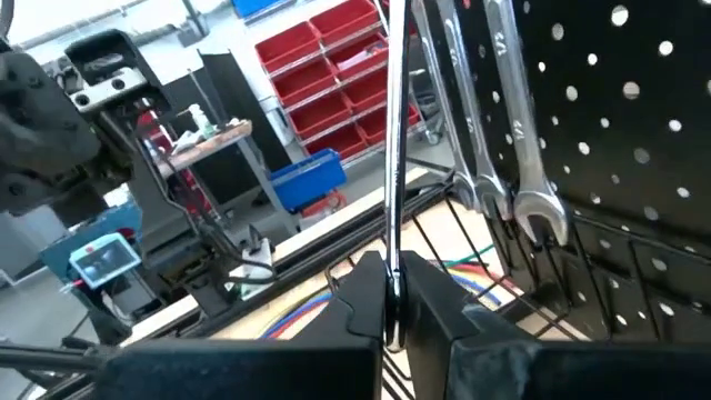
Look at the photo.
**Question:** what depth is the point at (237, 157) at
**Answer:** 3.07 m

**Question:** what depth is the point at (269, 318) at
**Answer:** 0.46 m

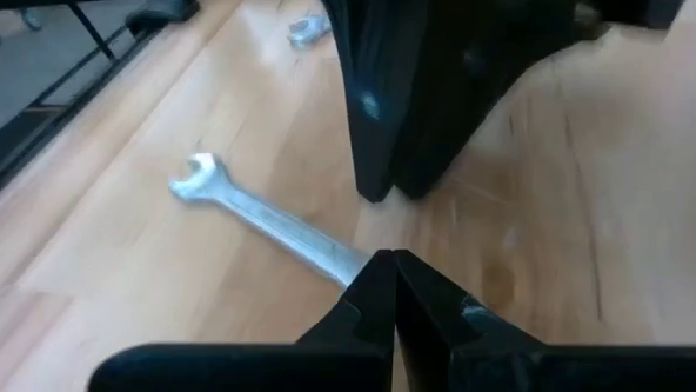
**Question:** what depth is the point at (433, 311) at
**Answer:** 0.07 m

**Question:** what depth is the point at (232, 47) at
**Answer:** 0.25 m

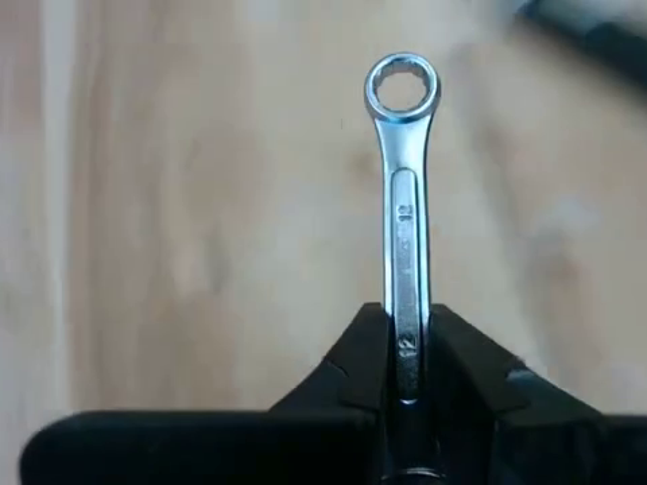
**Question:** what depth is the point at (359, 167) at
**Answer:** 0.18 m

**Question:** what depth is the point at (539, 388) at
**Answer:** 0.06 m

